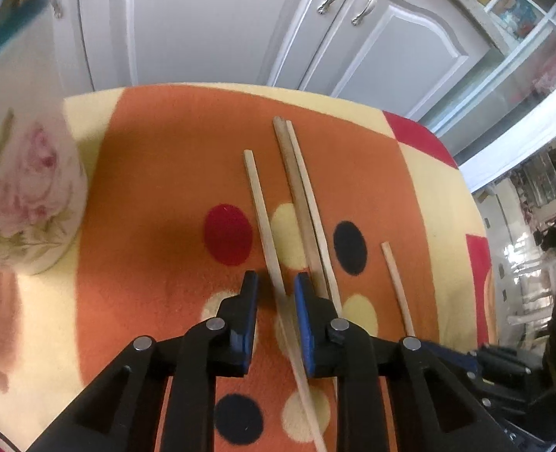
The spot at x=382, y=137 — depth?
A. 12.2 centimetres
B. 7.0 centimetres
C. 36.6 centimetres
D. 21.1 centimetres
D

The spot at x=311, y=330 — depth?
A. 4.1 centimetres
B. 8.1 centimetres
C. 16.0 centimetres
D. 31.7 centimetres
B

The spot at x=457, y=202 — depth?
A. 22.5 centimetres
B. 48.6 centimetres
A

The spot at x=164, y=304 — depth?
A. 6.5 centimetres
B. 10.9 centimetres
B

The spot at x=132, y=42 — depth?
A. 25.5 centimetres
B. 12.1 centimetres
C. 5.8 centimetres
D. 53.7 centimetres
A

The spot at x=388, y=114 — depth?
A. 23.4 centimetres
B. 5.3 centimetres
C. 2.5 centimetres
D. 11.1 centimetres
A

